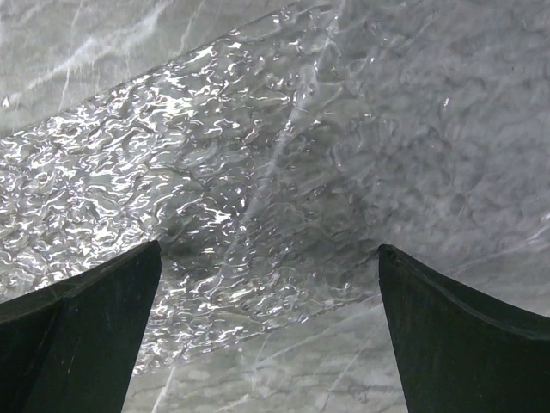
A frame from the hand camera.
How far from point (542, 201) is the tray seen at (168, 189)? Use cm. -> 14.9cm or so.
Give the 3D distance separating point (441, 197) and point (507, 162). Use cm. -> Roughly 2.8cm.
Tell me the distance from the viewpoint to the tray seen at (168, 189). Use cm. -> Around 14.7cm.
